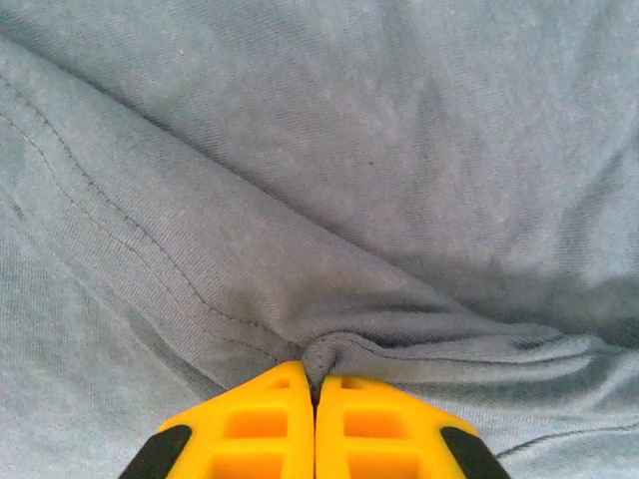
For the jaws to reach the cloth at (382, 190), they need to travel 0.01 m to the right, 0.04 m up and 0.02 m forward.
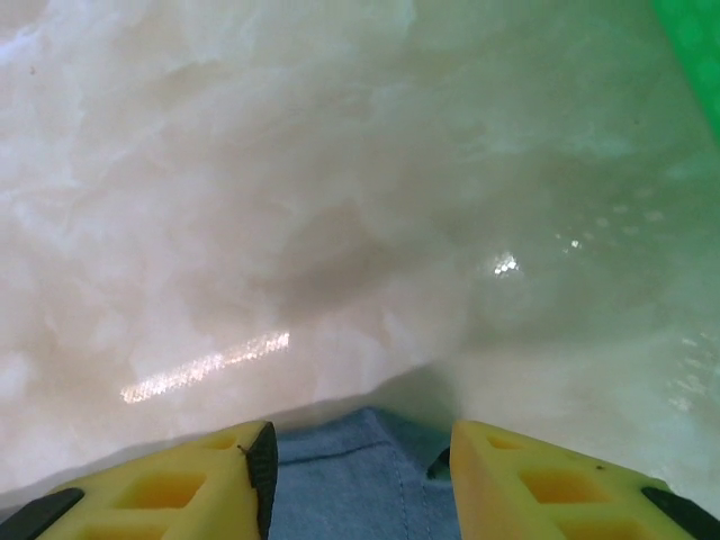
For the jaws to reach the blue cloth at (353, 483), they need to travel 0.00 m to the left, 0.03 m down and 0.02 m forward.
